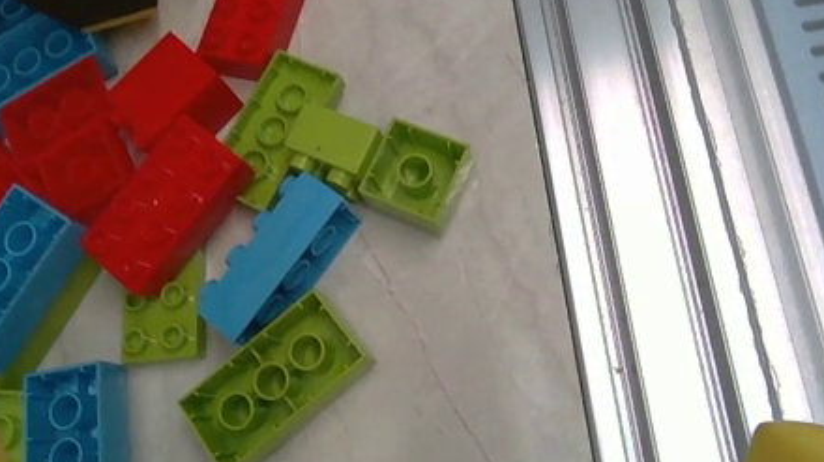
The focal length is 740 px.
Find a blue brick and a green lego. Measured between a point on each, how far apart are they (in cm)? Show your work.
Blue brick: at (77, 416), depth ≈ 26.5 cm
Green lego: at (302, 360), depth ≈ 26.3 cm
Difference in the image plane ≈ 8.5 cm
Depth difference = 26.5 - 26.3 = 0.2 cm
Distance = √(difference in the image plane² + depth difference²) = √(8.5² + 0.2²) = 8.5 cm
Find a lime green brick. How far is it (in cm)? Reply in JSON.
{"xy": [161, 328], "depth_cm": 28.2}
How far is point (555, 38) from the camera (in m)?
0.299
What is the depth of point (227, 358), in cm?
28.1
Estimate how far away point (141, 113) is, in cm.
29.0
